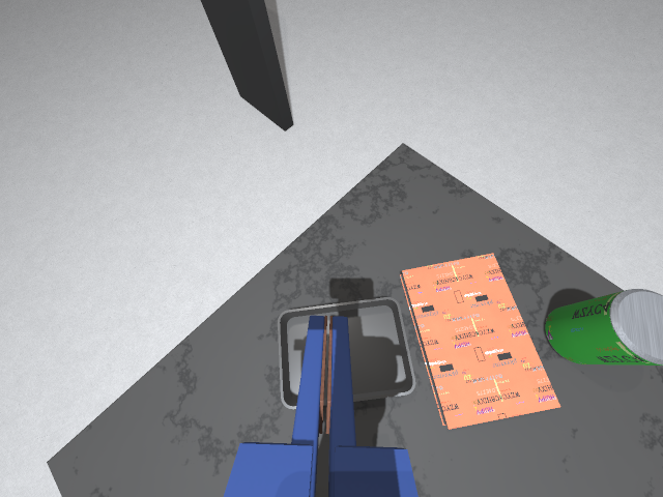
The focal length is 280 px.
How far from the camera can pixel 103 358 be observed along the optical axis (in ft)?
3.825

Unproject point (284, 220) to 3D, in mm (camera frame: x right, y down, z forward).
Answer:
(-232, -140, 1364)

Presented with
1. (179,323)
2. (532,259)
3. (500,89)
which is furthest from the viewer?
(500,89)

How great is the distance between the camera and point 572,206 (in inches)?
51.06

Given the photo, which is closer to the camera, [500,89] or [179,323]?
[179,323]

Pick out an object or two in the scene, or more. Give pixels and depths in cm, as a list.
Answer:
- can (610,329): 28.0 cm
- tray (369,349): 37.9 cm
- book (474,343): 35.7 cm

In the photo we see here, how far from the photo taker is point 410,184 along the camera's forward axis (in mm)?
478

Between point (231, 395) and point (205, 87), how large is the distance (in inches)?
77.36

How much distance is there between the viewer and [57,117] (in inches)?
68.49

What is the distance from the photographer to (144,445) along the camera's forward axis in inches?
13.97

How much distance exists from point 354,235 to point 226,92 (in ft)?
5.716

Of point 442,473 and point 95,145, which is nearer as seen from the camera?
point 442,473

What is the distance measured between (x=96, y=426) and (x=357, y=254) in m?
0.424

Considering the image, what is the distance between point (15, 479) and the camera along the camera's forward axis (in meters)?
1.021

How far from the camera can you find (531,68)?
164.8cm

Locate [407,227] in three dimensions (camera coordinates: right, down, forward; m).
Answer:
(0.123, -0.034, 0.448)

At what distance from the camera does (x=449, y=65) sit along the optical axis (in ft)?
5.579

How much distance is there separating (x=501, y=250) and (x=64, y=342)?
5.468 ft
